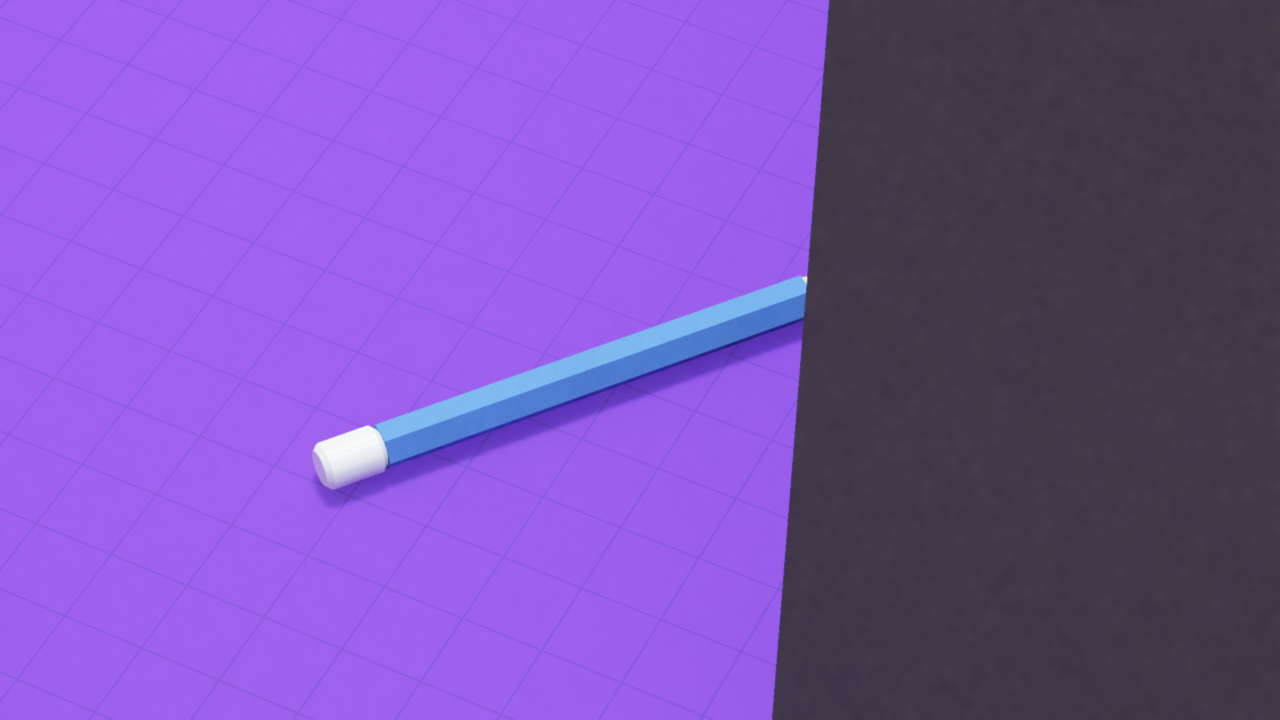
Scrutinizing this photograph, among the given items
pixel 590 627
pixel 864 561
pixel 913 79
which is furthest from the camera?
pixel 590 627

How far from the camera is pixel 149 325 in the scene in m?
0.684

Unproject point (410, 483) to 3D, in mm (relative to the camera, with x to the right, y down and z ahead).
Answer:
(-39, 21, 661)

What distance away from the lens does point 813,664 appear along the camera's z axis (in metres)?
0.578

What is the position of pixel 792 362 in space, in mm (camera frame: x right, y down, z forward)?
(27, 0, 681)

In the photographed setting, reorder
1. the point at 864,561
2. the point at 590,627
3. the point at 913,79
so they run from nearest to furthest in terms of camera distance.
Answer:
the point at 913,79, the point at 864,561, the point at 590,627

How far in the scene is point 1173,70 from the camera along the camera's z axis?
465mm

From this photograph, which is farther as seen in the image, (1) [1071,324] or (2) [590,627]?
(2) [590,627]

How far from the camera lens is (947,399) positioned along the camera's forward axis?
1.718ft

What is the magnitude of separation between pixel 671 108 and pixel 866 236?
219 millimetres

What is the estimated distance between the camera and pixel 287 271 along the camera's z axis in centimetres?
69.3

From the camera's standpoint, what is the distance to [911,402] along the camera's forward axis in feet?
1.729

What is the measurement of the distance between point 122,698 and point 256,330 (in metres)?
0.083

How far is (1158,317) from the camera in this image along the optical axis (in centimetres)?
49.5

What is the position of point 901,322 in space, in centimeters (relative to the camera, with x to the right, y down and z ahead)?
(3.5, -0.5, 51.7)

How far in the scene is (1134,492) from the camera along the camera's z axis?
1.708 feet

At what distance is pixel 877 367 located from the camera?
1.722ft

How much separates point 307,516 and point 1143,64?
0.757ft

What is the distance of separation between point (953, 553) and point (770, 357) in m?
0.141

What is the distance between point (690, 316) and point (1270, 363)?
19.8cm

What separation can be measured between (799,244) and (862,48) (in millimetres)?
217

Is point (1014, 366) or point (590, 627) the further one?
point (590, 627)
